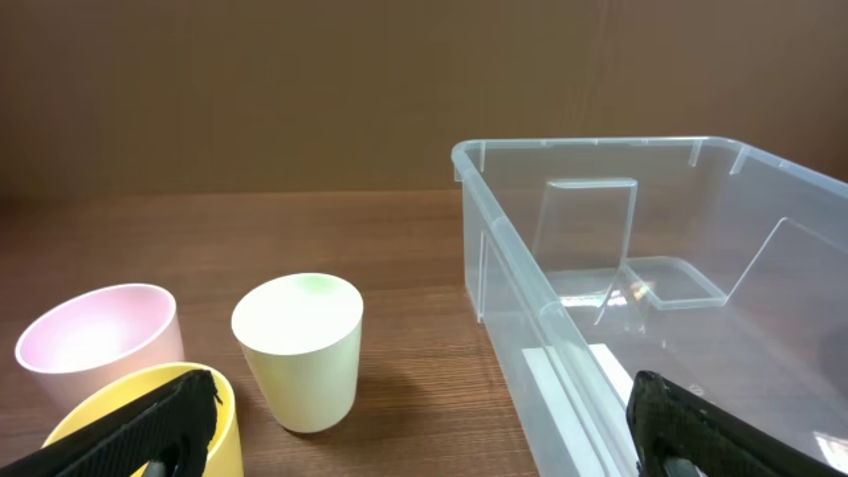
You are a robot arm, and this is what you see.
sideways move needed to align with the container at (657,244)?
From here, 25.0 cm to the right.
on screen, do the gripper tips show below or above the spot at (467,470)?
In the picture, the gripper tips are above the spot at (467,470).
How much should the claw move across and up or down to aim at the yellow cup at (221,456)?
Needs 8.7 cm to the left and 9.4 cm down to point at the yellow cup at (221,456).
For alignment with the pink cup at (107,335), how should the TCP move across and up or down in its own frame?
The in-plane displacement from the gripper axis to the pink cup at (107,335) amounts to 20.9 cm to the left and 10.8 cm down.
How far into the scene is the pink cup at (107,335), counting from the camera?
28.1 cm or so.
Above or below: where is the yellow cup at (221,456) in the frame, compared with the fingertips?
The yellow cup at (221,456) appears below the fingertips in the frame.
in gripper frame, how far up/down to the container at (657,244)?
The up/down offset of the container at (657,244) from the tool axis, in the gripper frame, is 13.5 cm down.
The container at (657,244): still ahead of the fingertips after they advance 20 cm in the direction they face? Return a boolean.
true
